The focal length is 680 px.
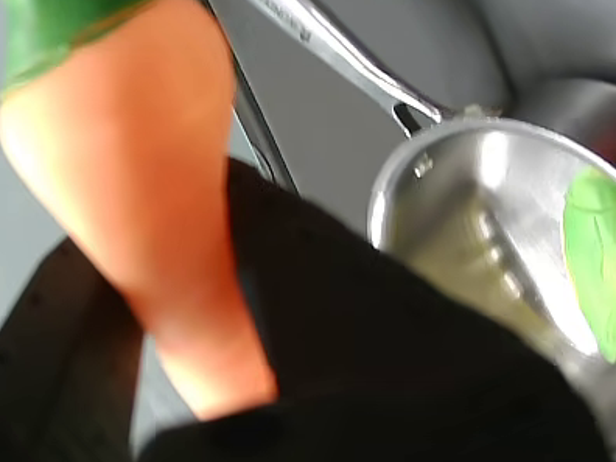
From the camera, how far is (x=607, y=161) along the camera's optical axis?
0.807 feet

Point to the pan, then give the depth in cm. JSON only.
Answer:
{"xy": [542, 282], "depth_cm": 42.1}

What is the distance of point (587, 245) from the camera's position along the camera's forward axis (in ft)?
1.098

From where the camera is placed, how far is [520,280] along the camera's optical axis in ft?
1.414

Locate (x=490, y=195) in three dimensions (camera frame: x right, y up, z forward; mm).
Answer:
(119, 23, 421)

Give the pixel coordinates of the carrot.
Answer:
(123, 164)

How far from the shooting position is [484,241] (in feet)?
1.414

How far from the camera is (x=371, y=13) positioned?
43.5 centimetres

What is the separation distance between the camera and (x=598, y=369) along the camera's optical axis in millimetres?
399

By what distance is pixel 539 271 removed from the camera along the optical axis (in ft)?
1.378

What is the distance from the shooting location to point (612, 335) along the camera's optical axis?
0.354m
